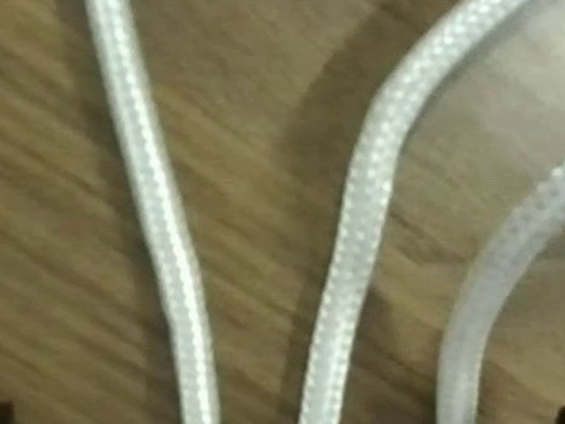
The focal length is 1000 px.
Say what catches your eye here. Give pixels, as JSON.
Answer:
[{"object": "thin white rope", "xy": [364, 216]}]

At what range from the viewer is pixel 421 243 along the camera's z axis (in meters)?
0.170

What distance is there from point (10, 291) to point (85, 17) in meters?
0.043

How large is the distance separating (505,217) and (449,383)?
1.13 inches

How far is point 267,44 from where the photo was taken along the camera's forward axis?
156 millimetres

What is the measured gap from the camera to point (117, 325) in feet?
0.520

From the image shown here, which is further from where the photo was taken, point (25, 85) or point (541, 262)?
point (541, 262)

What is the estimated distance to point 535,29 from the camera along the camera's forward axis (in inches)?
6.59

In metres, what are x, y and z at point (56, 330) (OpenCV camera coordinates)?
(-0.036, 0.019, 0.156)

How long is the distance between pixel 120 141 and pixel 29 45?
2.0 cm

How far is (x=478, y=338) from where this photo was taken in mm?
171

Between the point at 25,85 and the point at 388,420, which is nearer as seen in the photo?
the point at 25,85

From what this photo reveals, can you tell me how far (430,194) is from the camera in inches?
6.63

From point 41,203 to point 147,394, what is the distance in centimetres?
3.7

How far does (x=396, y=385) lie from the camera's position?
0.571 ft

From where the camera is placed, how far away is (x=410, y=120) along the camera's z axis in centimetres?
16.1

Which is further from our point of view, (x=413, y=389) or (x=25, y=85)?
(x=413, y=389)

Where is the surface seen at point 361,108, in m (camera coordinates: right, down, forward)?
(0.012, -0.016, 0.162)
